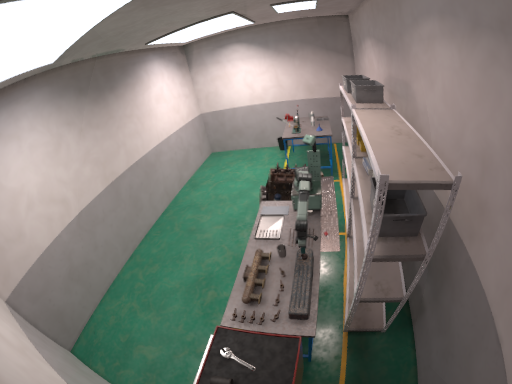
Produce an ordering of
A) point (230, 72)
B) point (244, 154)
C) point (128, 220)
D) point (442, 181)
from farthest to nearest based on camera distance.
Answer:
point (244, 154), point (230, 72), point (128, 220), point (442, 181)

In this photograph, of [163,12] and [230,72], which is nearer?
[163,12]

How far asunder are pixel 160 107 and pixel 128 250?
2.632 meters

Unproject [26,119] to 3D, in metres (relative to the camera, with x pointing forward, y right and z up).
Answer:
(1.460, -2.488, 0.786)

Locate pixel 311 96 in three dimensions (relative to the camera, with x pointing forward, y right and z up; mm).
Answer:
(4541, 1208, 2078)

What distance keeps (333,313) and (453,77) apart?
217.4cm

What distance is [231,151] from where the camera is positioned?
5.700 metres

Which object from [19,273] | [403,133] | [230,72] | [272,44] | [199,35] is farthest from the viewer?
[230,72]

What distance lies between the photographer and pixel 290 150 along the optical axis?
508.5 cm

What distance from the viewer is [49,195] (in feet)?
6.001

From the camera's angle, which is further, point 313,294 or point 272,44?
point 272,44

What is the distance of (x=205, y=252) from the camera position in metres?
2.913

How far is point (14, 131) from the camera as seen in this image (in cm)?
133.3

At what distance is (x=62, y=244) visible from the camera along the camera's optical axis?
195.1 cm

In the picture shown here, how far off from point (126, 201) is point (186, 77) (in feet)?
10.566

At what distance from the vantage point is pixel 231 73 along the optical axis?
15.100ft

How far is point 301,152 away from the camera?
16.062 feet

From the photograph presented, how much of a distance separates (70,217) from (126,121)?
171.2cm

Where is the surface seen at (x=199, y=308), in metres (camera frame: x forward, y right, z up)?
(2.195, -0.615, -1.267)

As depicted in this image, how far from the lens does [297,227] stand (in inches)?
52.34

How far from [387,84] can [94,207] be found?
4056 millimetres

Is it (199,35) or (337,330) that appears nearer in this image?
(337,330)

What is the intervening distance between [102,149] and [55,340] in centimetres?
262.0
